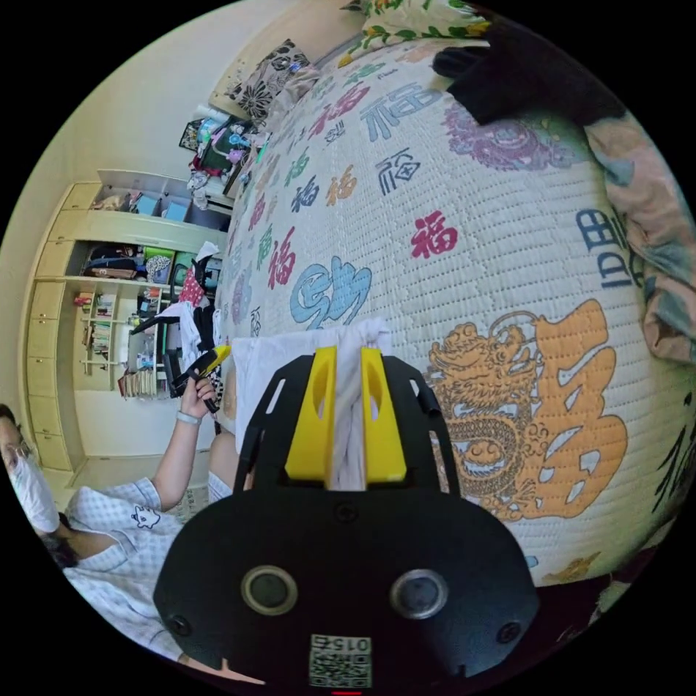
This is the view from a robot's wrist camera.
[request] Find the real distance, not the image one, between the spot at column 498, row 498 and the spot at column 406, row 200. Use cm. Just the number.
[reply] 28.6
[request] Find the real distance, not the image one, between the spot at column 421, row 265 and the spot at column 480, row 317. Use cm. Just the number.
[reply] 7.0
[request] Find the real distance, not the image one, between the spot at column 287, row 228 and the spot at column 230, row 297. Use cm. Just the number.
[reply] 38.7
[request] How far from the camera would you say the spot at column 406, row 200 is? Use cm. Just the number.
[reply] 18.1
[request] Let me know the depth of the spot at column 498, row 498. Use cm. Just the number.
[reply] 10.8
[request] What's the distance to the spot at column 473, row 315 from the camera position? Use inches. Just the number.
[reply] 5.5
